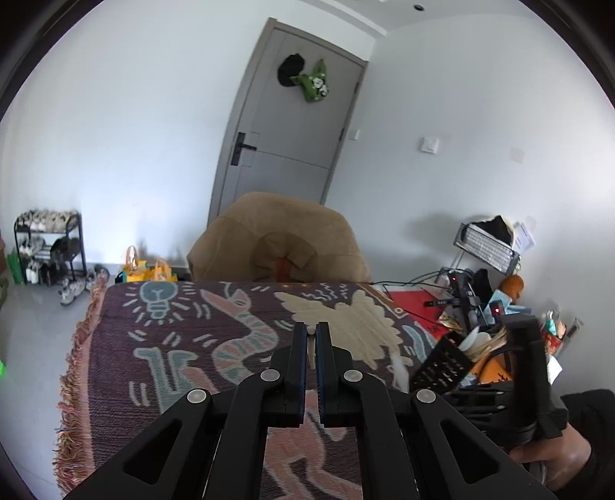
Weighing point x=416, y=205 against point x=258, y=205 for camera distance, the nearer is point x=258, y=205.
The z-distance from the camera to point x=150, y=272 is 1143 millimeters.
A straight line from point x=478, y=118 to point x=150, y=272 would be 1902 millimeters long.
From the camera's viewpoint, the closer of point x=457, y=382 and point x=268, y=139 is point x=457, y=382.
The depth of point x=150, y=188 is 1233 millimeters.
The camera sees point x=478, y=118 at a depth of 728 millimeters.
